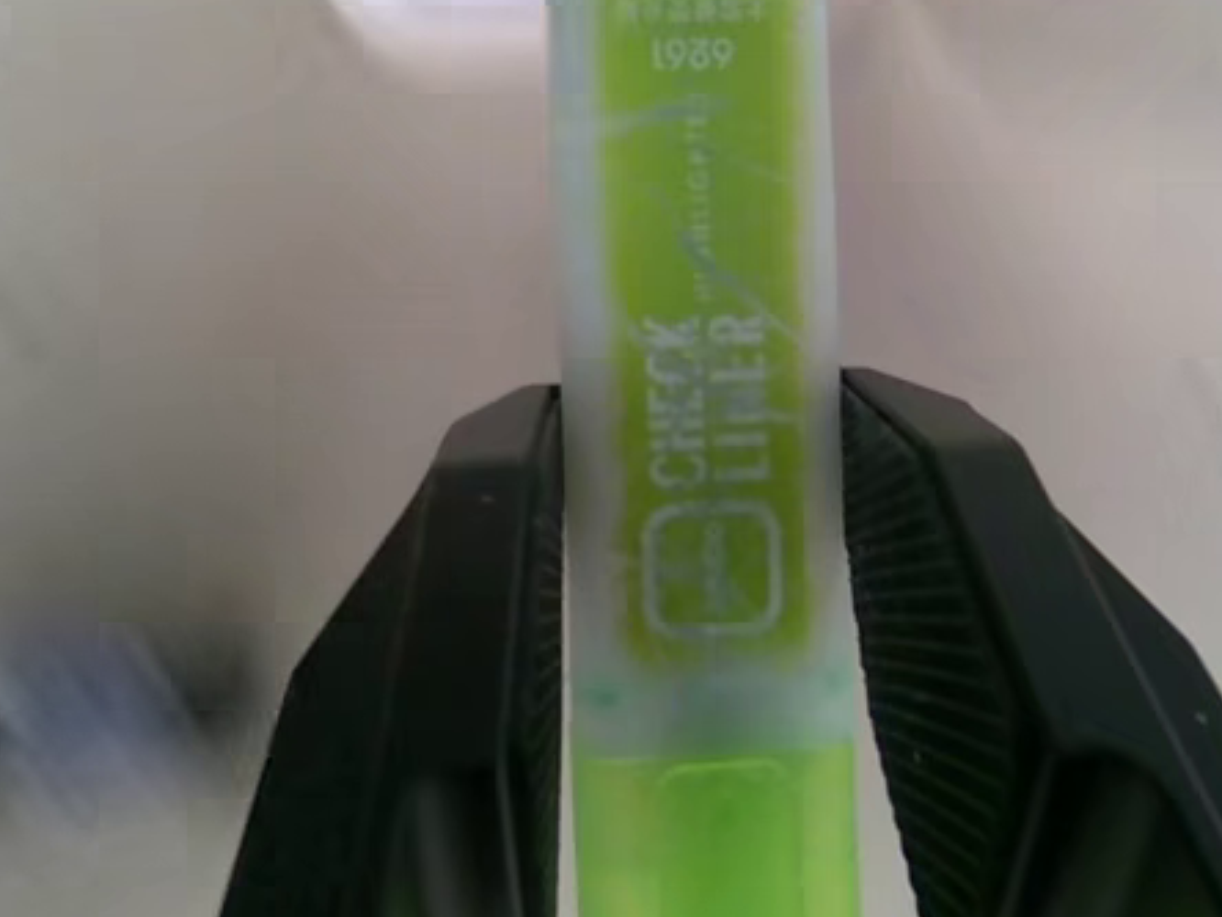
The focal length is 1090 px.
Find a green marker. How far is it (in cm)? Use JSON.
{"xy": [697, 483], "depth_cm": 8.9}
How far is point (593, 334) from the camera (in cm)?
9.1
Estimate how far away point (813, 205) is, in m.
0.094
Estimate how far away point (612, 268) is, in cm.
9.1
